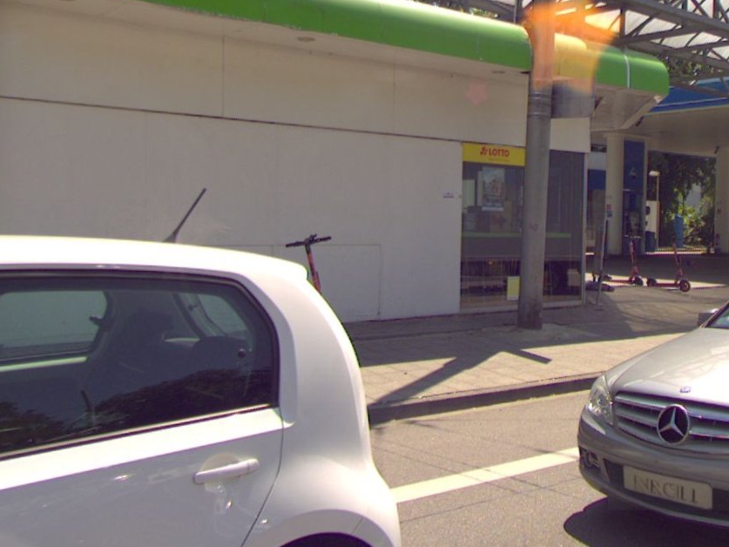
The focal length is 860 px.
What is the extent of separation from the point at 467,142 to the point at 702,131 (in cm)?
2313

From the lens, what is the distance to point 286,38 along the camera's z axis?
10200 mm

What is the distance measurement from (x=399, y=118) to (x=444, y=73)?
0.99 metres

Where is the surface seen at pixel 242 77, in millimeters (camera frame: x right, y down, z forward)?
(-1411, -2207, 10151)

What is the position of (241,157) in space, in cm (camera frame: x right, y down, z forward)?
(-143, -132, 1025)

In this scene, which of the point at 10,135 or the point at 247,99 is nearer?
the point at 10,135

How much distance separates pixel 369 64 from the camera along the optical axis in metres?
11.1

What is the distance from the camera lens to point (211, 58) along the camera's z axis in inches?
390

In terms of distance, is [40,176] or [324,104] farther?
[324,104]

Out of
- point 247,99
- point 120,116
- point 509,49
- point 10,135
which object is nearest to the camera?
point 10,135

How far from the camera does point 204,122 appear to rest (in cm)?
995

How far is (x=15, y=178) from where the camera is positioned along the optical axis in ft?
29.0

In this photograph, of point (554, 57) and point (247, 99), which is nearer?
point (247, 99)

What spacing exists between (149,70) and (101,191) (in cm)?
138

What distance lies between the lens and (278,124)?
1049 cm

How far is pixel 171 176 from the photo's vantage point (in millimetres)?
9770

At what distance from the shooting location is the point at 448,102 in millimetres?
11915

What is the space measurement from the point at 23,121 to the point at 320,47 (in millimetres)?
3569

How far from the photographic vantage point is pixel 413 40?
1008 centimetres

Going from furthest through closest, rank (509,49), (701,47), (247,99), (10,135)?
(701,47)
(509,49)
(247,99)
(10,135)

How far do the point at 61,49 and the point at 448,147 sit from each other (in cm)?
523

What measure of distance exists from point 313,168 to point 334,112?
74 cm

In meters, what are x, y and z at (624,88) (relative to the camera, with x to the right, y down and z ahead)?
(3.93, -2.69, 12.66)
